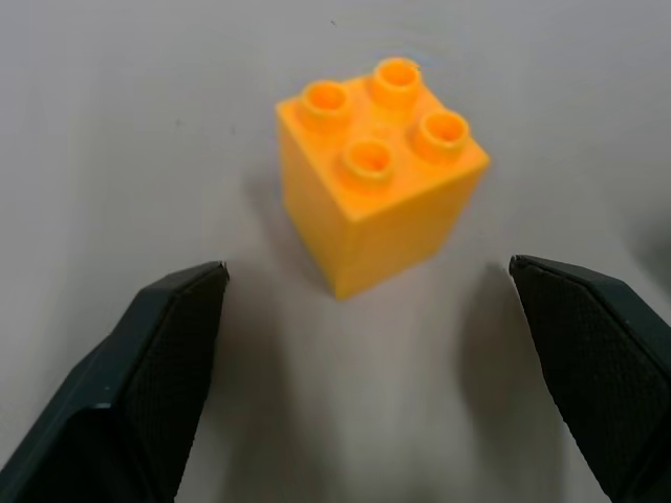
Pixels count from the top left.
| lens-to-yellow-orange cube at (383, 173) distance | 3 inches |
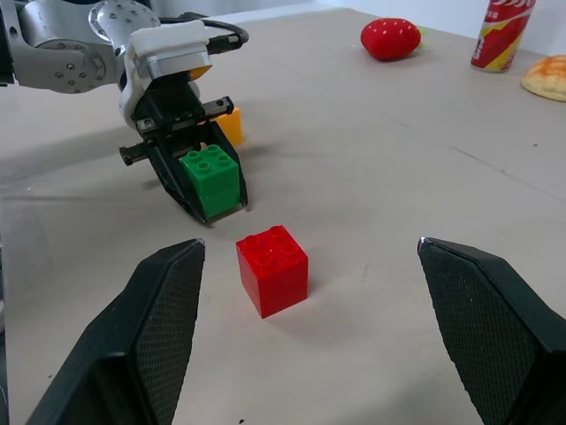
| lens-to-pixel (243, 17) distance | 33 inches |
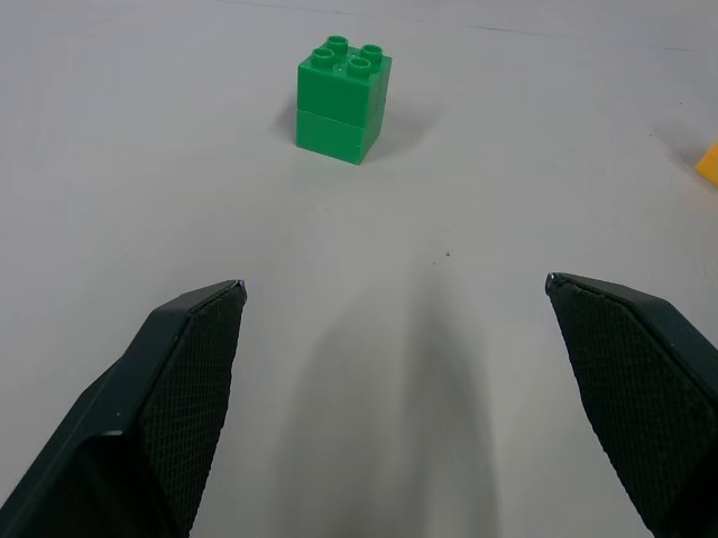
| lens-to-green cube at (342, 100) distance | 7 inches |
